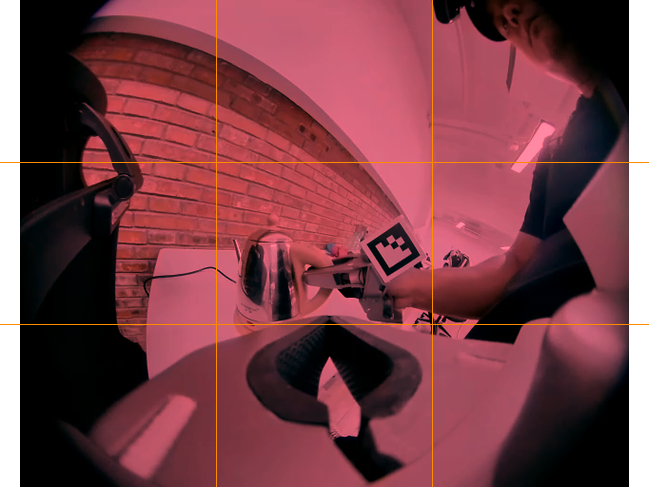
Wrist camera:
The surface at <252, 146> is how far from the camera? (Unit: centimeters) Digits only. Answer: 46.3
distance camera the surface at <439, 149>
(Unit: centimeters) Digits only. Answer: 220.7
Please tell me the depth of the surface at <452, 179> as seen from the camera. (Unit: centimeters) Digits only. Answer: 240.6
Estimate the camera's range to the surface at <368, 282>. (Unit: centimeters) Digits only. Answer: 19.8
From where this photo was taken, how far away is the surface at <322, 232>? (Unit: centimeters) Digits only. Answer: 98.3
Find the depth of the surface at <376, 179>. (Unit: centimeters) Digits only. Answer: 108.7
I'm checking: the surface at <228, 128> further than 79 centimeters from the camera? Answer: Nope.
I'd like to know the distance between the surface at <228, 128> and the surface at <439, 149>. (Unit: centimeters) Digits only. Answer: 356.4
